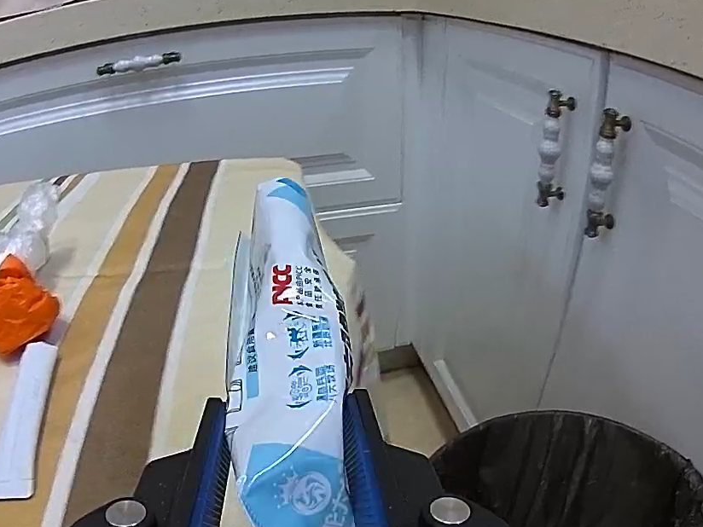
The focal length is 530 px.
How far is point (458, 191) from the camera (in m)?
0.71
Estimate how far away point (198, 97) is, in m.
0.71
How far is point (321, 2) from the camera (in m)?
0.65
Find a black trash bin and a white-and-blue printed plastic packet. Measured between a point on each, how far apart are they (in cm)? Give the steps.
Black trash bin: pixel (560, 475), depth ≈ 39.3 cm
White-and-blue printed plastic packet: pixel (289, 363), depth ≈ 11.2 cm
Difference in the image plane ≈ 28.4 cm
Depth difference = 39.3 - 11.2 = 28.1 cm
Total distance = √(difference in the image plane² + depth difference²) = √(28.4² + 28.1²) = 40.0 cm
